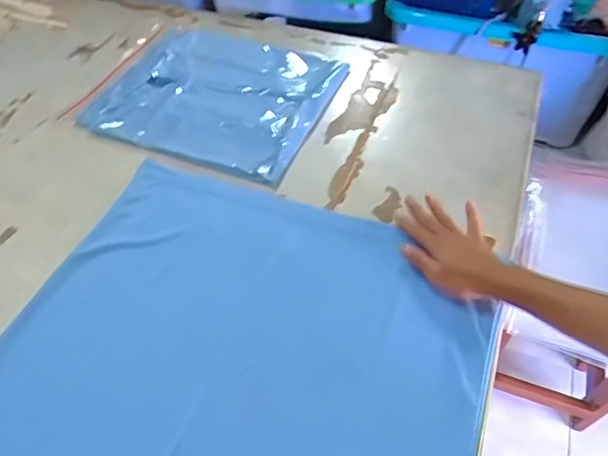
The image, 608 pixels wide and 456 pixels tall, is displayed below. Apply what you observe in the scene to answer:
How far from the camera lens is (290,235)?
554 millimetres

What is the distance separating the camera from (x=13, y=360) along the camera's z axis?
1.745 ft

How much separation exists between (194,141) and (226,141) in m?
0.053

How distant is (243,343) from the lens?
0.582 m

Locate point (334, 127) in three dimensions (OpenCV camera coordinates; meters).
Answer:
(0.045, -0.148, 0.699)

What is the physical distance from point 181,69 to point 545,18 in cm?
120.0

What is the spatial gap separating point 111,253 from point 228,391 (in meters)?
0.220

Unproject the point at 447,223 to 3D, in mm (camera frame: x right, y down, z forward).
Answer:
(162, -5, 539)

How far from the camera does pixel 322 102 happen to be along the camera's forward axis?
70.0cm

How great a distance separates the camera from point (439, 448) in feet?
1.721

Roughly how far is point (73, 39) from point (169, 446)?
2.446ft

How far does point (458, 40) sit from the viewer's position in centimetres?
157.9

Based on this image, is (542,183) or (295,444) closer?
(295,444)

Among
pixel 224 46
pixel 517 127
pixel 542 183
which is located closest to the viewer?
pixel 517 127

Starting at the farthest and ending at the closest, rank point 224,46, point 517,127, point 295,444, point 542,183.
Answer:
point 542,183 > point 224,46 > point 517,127 > point 295,444

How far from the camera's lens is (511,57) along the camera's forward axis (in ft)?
4.959

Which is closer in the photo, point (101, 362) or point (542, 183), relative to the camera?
point (101, 362)

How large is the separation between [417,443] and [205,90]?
0.585m

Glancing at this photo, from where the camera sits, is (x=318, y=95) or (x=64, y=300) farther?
(x=318, y=95)

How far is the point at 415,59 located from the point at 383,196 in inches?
12.16

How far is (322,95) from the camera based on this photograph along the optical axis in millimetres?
707

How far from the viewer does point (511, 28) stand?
1.462 m

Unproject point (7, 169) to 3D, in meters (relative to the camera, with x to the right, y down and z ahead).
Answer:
(-0.422, -0.084, 0.678)
